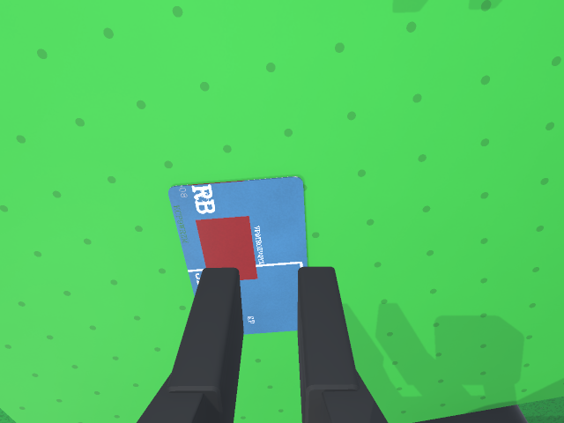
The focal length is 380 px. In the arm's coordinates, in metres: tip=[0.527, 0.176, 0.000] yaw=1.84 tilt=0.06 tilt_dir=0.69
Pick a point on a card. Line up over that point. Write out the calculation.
Card: at (248, 242)
Going straight down, the gripper lands at: (269, 184)
Offset right in the image ≈ -0.011 m
Offset up in the image ≈ -0.028 m
Image right, in the arm's axes = (cos(yaw), sin(yaw)) = (cos(1.84), sin(1.84)) = (-0.266, 0.964)
Image up, in the arm's axes = (-sin(yaw), cos(yaw)) = (-0.964, -0.266)
Move = offset right * image right + offset up * image up = -0.011 * (-0.266, 0.964) + (-0.028) * (-0.964, -0.266) = (0.030, -0.003) m
Target = tip + move = (0.527, 0.176) + (0.030, -0.003) = (0.557, 0.173) m
Length of the move = sqrt(0.030^2 + (-0.003)^2) = 0.030 m
Lined up already (within 0.02 m)? 0.030 >= 0.02, so no
